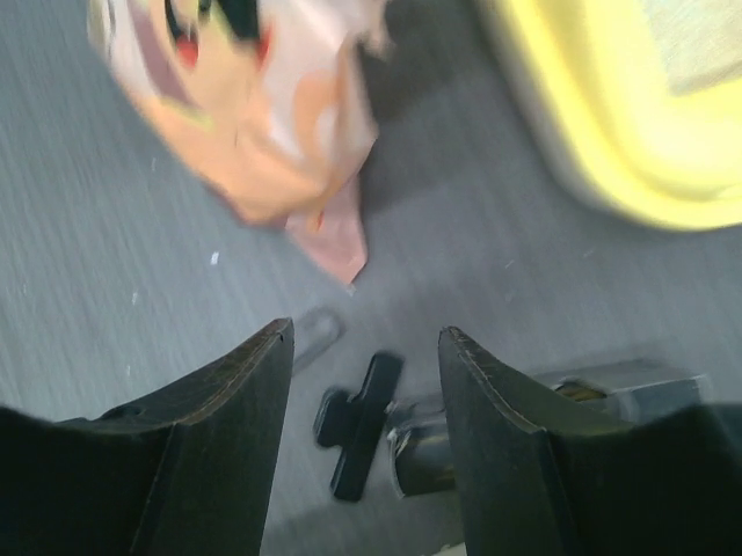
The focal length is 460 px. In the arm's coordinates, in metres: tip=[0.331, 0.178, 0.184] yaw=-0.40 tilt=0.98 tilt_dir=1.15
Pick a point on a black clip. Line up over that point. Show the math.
Black clip: at (349, 422)
Spot straight below the gripper: (363, 328)
Gap right in the picture: about -0.009 m
Gap up in the picture: about -0.061 m
Picture right, in the arm's axes = (cos(yaw), sin(yaw)) = (cos(-0.40), sin(-0.40)) = (0.921, -0.389)
Picture up, in the arm's axes = (-sin(yaw), cos(yaw)) = (0.389, 0.921)
Move = gap right * picture right + gap up * picture up = -0.009 * (0.921, -0.389) + (-0.061) * (0.389, 0.921) = (-0.032, -0.053) m
Goal = tip + move = (0.331, 0.178) + (-0.032, -0.053) = (0.299, 0.125) m
Distance to move = sqrt((-0.032)^2 + (-0.053)^2) = 0.062 m
Lined up already (within 0.02 m)? 0.062 >= 0.02, so no
